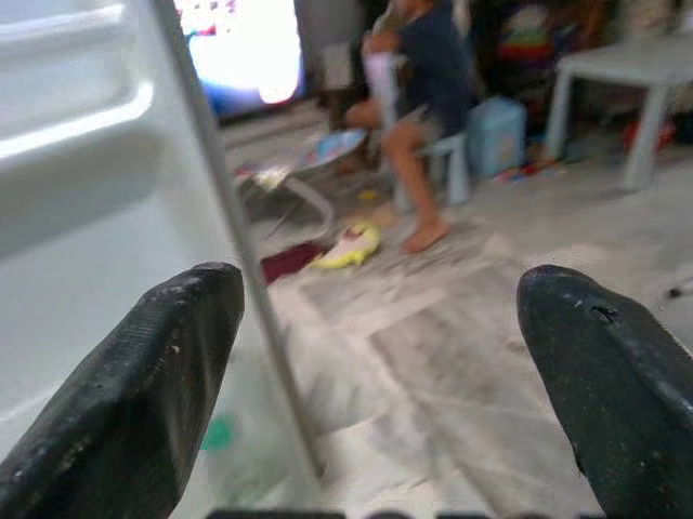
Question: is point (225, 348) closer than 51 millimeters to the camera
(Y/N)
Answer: N

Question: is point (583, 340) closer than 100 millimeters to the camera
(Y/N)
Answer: Y

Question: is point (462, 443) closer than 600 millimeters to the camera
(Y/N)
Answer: N

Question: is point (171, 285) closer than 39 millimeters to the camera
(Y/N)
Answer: N

